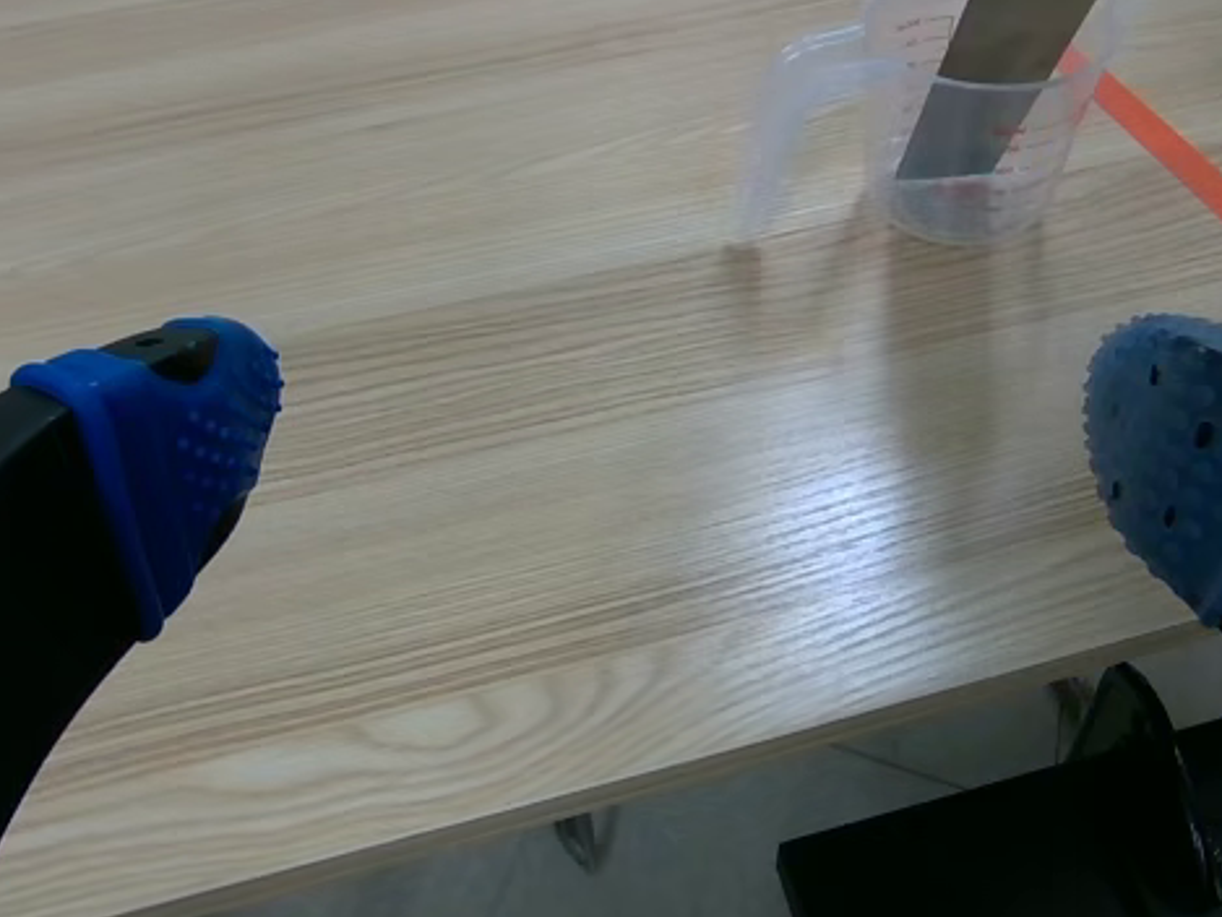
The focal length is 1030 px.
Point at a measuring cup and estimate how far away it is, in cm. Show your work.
Location: (962, 173)
Edges: (760, 100), (1084, 104)
Size in the image = sqrt((1084 - 760)**2 + (104 - 100)**2) = 324 px
Real size ~ 11.4 cm
Depth = focal length * real size / size in the image = 1030 * 11.4 / 324 = 36.2 cm
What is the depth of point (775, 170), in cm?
40.9
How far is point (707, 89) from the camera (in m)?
0.509
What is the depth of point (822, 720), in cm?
28.6
